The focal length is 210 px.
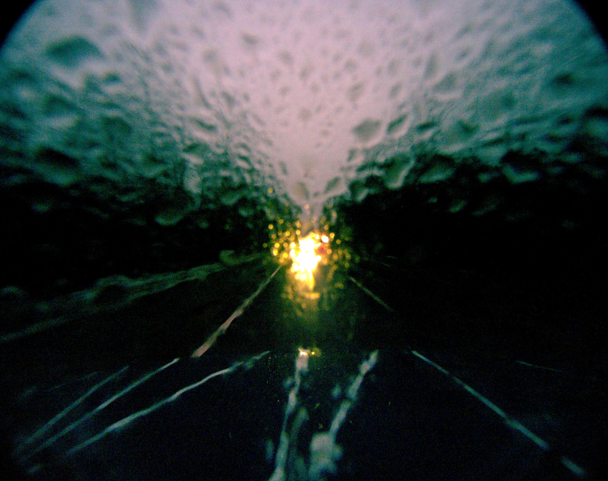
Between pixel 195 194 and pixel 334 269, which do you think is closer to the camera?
pixel 334 269

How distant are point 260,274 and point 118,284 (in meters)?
6.49

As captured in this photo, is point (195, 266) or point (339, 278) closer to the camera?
point (339, 278)

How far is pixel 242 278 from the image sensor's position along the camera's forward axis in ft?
35.1

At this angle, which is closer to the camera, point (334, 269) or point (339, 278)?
point (339, 278)

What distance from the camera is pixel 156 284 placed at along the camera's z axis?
31.1ft

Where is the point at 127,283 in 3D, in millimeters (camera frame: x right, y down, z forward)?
(-8190, 1851, 9824)

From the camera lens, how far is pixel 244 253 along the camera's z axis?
97.4 feet

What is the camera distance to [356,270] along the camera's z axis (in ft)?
38.7

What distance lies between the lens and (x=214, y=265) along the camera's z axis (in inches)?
671

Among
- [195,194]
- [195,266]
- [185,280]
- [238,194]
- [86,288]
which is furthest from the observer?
[195,194]

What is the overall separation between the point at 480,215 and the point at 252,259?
18832 mm

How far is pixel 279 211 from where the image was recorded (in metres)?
58.0

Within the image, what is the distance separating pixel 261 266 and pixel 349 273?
7.00 metres

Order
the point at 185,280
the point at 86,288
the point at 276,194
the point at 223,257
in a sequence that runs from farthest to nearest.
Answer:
the point at 276,194, the point at 223,257, the point at 185,280, the point at 86,288

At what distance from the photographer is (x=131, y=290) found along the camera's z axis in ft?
26.8

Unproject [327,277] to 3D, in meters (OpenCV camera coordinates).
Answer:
(0.98, 1.57, 9.56)

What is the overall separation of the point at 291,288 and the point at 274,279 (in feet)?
6.51

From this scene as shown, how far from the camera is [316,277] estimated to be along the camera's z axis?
964 cm

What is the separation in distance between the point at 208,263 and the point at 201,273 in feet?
19.2

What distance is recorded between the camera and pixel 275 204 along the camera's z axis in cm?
5898

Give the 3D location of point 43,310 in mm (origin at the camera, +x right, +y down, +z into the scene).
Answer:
(-7381, 1908, 6025)

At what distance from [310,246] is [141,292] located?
3097 cm
